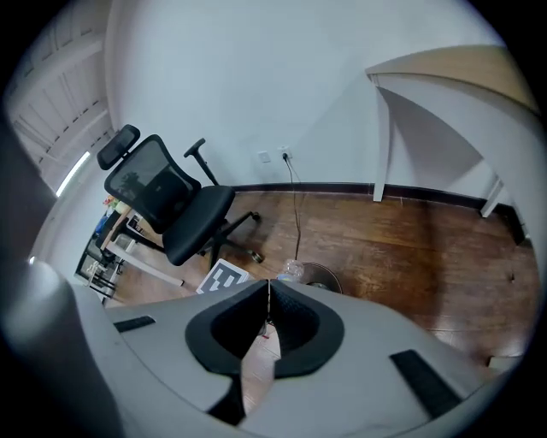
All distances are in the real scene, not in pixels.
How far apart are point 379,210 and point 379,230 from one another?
0.519 feet

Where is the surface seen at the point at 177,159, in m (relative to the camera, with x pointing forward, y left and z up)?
(1.452, 1.294, 0.814)

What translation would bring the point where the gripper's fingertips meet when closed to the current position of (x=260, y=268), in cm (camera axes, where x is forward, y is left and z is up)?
(69.4, 6.5, -26.8)

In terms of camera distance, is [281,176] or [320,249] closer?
[320,249]

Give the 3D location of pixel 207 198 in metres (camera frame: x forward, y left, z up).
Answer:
(0.730, 0.389, 0.120)

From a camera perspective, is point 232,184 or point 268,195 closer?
point 268,195

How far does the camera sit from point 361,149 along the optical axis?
59.1 centimetres

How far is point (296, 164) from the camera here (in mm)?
895

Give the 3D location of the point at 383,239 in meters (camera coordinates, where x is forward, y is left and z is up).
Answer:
(0.590, -0.633, -0.116)

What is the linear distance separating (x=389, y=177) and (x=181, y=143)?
74.84 inches

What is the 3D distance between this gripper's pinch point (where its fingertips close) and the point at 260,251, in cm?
79.9

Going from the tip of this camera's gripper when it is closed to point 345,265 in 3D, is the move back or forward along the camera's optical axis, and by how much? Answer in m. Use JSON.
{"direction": "forward", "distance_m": 0.502}

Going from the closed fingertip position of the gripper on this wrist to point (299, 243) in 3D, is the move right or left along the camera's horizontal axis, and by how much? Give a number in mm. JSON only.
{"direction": "right", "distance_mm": 186}

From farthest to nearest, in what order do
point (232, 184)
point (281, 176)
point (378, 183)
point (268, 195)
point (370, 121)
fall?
1. point (232, 184)
2. point (268, 195)
3. point (281, 176)
4. point (378, 183)
5. point (370, 121)

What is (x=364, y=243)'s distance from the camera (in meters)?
0.629

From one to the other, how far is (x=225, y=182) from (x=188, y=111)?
84.1cm

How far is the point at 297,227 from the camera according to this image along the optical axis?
0.886 metres

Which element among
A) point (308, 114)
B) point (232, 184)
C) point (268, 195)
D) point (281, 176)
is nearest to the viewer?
point (308, 114)

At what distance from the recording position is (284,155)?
85.0cm

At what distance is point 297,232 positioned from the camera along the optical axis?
0.859 metres

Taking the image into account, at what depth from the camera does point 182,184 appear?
80.6 cm

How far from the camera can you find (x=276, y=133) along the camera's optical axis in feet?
2.465

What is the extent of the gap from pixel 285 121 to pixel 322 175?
0.451 m

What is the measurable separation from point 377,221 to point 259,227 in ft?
2.735

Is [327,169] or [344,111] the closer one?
[344,111]

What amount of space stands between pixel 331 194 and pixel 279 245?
0.551 m

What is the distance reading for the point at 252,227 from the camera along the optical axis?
1057mm
